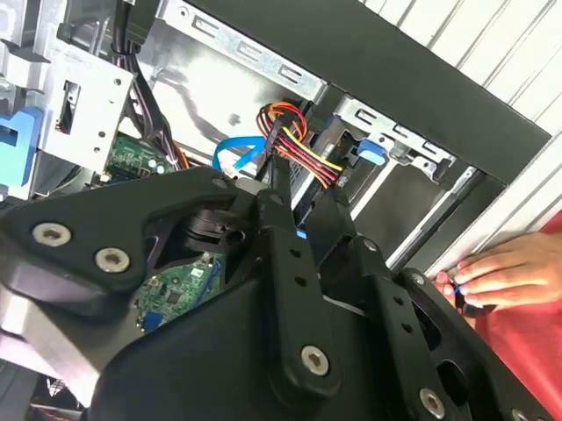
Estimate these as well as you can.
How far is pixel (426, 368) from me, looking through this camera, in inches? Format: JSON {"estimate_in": 3.0}
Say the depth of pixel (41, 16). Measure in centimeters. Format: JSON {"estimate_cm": 15.6}
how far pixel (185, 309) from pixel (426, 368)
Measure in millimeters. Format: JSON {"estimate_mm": 436}
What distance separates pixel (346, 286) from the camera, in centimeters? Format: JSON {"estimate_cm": 11.3}
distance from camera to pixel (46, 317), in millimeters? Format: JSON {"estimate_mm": 63}
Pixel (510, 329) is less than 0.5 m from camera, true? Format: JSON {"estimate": false}
